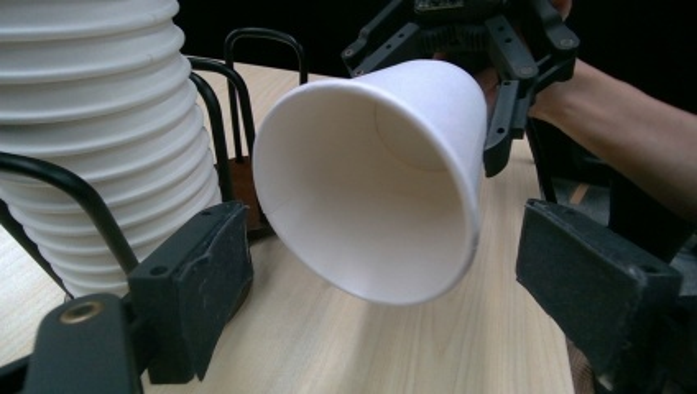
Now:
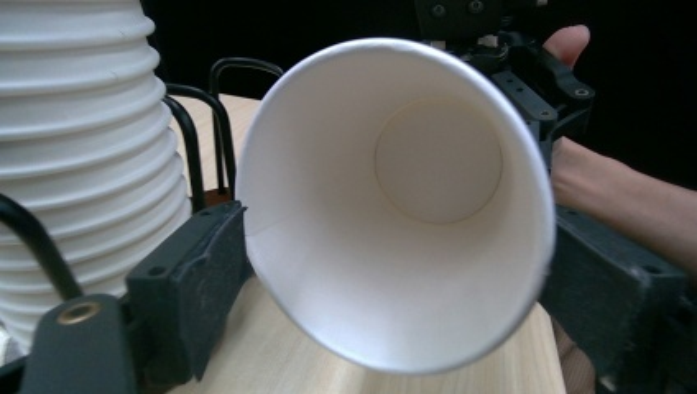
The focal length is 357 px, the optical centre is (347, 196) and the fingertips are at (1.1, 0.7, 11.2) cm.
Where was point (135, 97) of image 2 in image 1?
[167, 76]
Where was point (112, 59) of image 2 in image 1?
[146, 42]
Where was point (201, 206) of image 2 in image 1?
[225, 176]
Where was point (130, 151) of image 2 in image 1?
[165, 127]
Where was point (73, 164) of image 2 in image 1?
[119, 141]
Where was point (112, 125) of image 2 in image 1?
[149, 103]
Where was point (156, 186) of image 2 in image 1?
[188, 158]
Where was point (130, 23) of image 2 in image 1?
[160, 5]
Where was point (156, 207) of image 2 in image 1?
[189, 177]
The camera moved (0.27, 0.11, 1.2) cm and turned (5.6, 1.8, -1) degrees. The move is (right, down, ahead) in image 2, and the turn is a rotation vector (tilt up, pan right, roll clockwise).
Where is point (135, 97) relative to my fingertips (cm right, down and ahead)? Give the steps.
In image 1: (167, 76)
Lens distortion: small
Corrected for the turn = (167, 76) rotated by (-5.6, -1.8, 1) degrees = (160, 109)
Parallax in x = 160 - 135 = 25 px
Pixels from centre = 160 - 347 = -187 px
Depth = (focal length · move right - pixels from centre · move ahead) / parallax = (357 · 0.27 - (-187) · 1.2) / 25 = (96.39 - (-224.4)) / 25 = 320.79 / 25 = 12.8 cm
Right of the camera = (x - centre x) · depth / focal length = (135 - 347) · 12.8 / 357 = -7.6 cm
Down from the camera = (y - centre y) · depth / focal length = (97 - 196) · 12.8 / 357 = -3.5 cm
From the fingertips = (right, down, depth) - fingertips = (-7.6, -3.5, 12.8) - (1.1, 0.7, 11.2) = (-8.7, -4.2, 1.6) cm
Between the fingers? no
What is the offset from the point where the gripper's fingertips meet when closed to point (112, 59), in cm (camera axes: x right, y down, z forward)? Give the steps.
In image 1: (146, 42)
Lens distortion: small
Corrected for the turn = (146, 42) rotated by (-5.6, -1.8, 1) degrees = (141, 76)
Parallax in x = 141 - 112 = 29 px
Pixels from centre = 141 - 347 = -206 px
Depth = (focal length · move right - pixels from centre · move ahead) / parallax = (357 · 0.27 - (-206) · 1.2) / 29 = (96.39 - (-247.2)) / 29 = 343.59 / 29 = 11.8 cm
Right of the camera = (x - centre x) · depth / focal length = (112 - 347) · 11.8 / 357 = -7.8 cm
Down from the camera = (y - centre y) · depth / focal length = (59 - 196) · 11.8 / 357 = -4.5 cm
From the fingertips = (right, down, depth) - fingertips = (-7.8, -4.5, 11.8) - (1.1, 0.7, 11.2) = (-8.9, -5.2, 0.6) cm
Between the fingers? no
